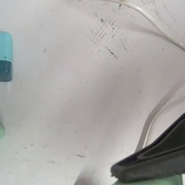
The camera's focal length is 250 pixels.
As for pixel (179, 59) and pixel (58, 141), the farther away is pixel (179, 59).
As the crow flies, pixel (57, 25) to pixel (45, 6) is 27 millimetres.
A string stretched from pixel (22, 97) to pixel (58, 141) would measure 60 millimetres.
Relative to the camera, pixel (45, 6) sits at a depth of 322 millimetres.
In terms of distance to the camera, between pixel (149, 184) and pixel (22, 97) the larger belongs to pixel (22, 97).
